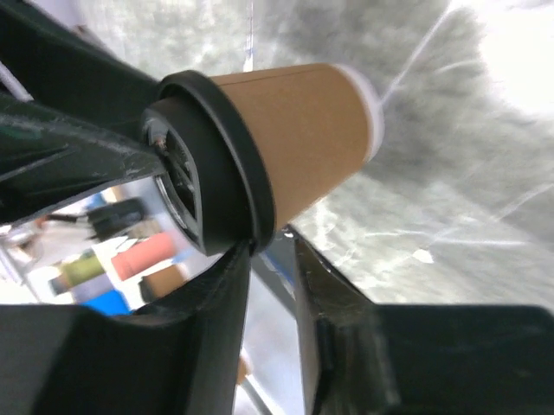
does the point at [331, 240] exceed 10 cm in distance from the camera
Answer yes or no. yes
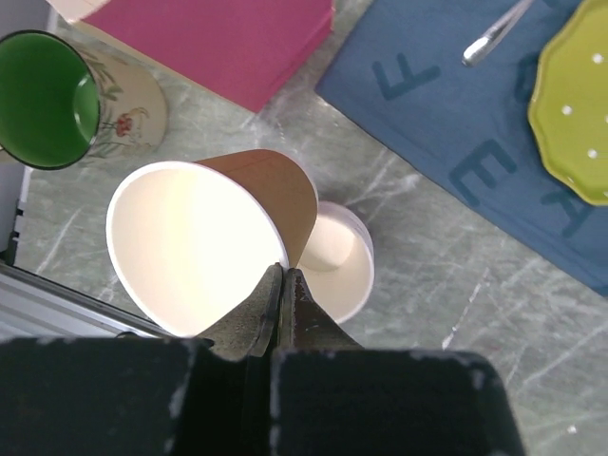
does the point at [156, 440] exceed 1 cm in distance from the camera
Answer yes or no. yes
